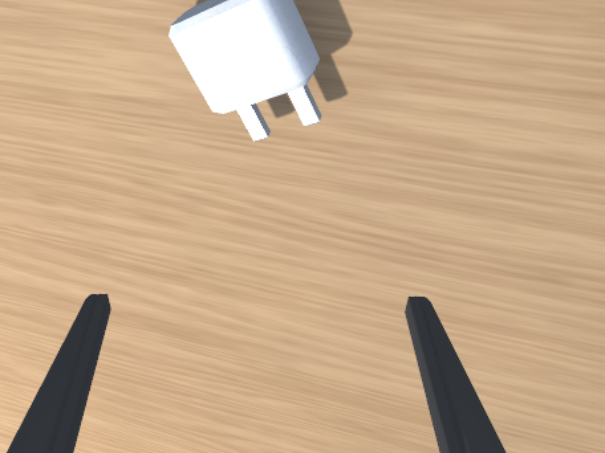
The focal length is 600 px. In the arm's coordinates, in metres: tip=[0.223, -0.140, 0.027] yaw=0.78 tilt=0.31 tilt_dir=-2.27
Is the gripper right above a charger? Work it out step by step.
Charger: at (250, 50)
Where the gripper would land: (358, 66)
Error right in the picture ≈ -0.033 m
Error up in the picture ≈ 0.011 m
Picture right, in the arm's axes = (cos(yaw), sin(yaw)) = (cos(0.78), sin(0.78)) = (0.711, 0.703)
Picture up, in the arm's axes = (-sin(yaw), cos(yaw)) = (-0.703, 0.711)
Move = error right * picture right + error up * picture up = -0.033 * (0.711, 0.703) + 0.011 * (-0.703, 0.711) = (-0.031, -0.015) m
Goal = tip + move = (0.223, -0.140) + (-0.031, -0.015) = (0.192, -0.155) m
Distance to move = sqrt((-0.031)^2 + (-0.015)^2) = 0.034 m
Lined up (within 0.02 m)? 0.034 >= 0.02, so no
